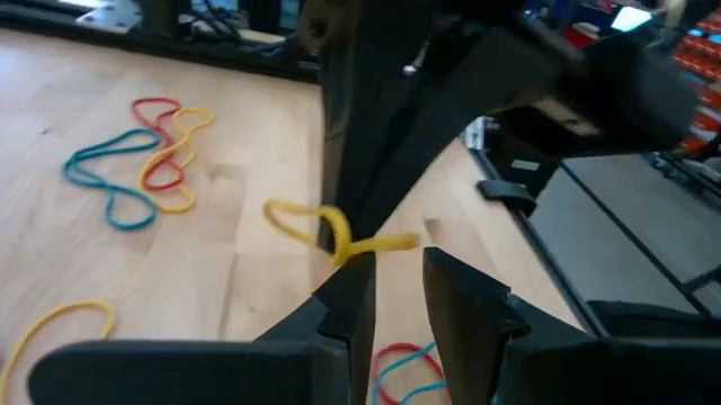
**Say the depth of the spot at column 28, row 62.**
0.346 m

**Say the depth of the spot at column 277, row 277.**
0.220 m

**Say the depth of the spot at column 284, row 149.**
0.334 m

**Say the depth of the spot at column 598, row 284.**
1.562 m

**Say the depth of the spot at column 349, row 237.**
0.106 m

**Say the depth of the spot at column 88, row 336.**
0.168 m

